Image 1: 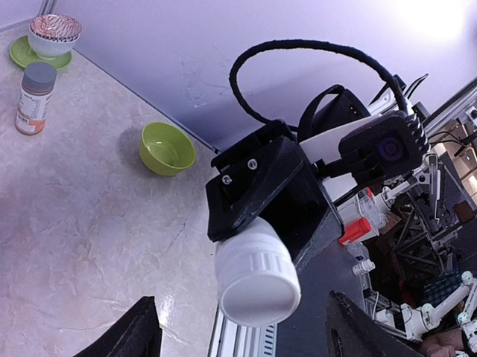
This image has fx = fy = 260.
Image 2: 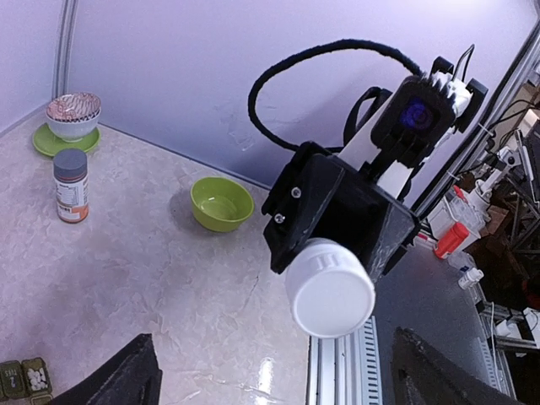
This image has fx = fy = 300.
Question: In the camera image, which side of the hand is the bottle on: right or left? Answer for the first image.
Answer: left

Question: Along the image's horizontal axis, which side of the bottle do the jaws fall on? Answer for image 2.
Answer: right

